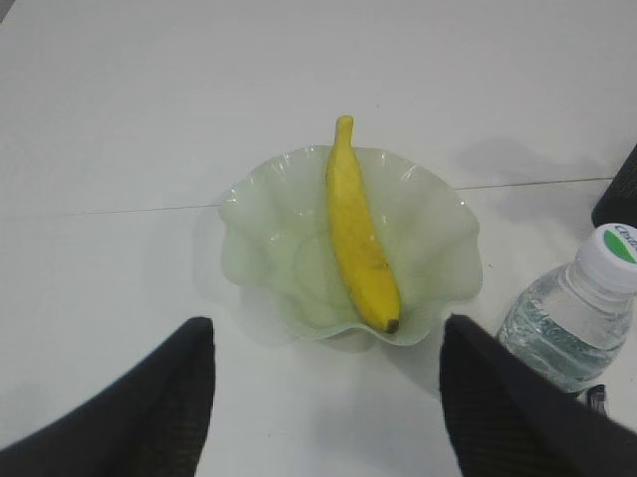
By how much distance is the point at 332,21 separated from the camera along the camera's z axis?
799 millimetres

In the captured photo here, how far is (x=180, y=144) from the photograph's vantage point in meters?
0.551

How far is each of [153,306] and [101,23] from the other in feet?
1.736

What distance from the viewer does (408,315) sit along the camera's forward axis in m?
0.387

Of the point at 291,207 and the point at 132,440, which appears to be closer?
the point at 132,440

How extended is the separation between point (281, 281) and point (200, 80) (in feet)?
1.138

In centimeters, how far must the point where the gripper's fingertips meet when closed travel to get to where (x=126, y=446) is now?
5.7

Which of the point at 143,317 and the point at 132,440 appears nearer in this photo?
the point at 132,440

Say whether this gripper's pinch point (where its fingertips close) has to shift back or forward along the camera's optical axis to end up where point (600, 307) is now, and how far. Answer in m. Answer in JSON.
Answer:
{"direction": "forward", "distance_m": 0.130}

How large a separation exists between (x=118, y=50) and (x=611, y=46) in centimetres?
75.8

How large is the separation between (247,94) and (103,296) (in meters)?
0.330

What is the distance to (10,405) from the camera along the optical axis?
1.113ft

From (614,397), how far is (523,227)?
0.596 feet

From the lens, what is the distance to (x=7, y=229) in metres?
0.448

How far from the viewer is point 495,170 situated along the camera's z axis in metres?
0.560

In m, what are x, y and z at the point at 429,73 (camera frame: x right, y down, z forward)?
(0.158, -0.213, 0.703)

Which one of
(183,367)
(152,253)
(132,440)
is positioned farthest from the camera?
(152,253)

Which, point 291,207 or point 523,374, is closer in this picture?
point 523,374

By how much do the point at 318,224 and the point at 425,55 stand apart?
0.403 m

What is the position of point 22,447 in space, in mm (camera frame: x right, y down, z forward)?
(-41, 31, 69)

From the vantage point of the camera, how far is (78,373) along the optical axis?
35.9 centimetres

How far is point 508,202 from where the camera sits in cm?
52.4

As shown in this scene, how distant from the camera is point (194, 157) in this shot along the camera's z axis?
538mm

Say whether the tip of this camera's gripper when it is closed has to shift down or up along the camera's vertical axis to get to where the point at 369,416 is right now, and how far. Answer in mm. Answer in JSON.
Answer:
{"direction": "down", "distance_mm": 107}

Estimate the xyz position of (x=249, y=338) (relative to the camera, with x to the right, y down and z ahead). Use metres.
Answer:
(-0.055, 0.092, 0.387)

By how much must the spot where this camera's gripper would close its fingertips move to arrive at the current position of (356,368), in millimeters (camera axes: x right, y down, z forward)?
(27, 80, 254)

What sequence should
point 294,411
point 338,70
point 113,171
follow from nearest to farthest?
point 294,411, point 113,171, point 338,70
